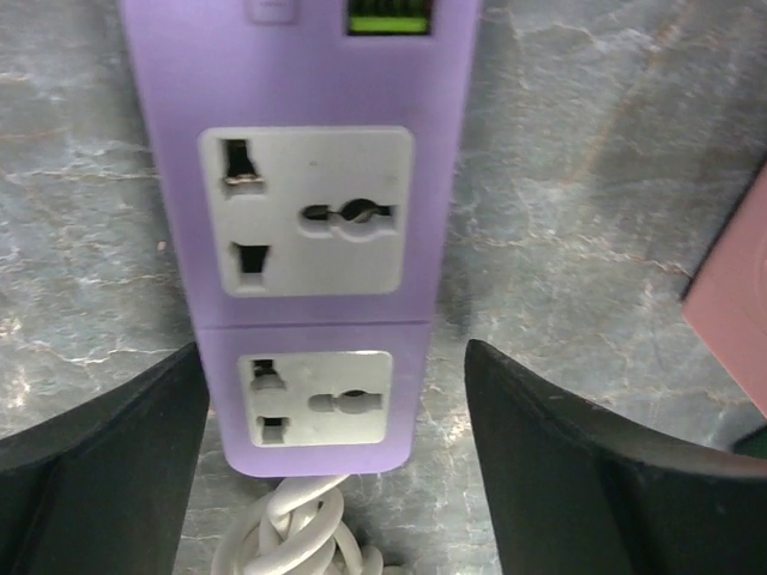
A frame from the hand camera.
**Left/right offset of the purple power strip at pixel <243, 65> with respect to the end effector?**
1.2cm to the left

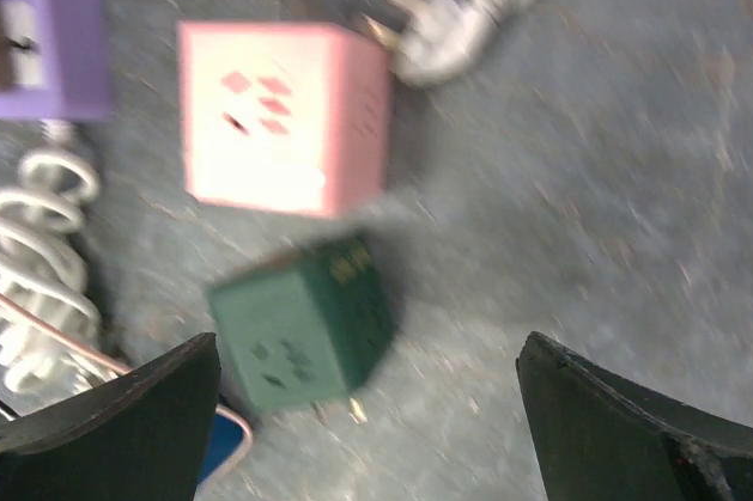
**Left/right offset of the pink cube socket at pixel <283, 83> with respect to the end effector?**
2.8cm to the left

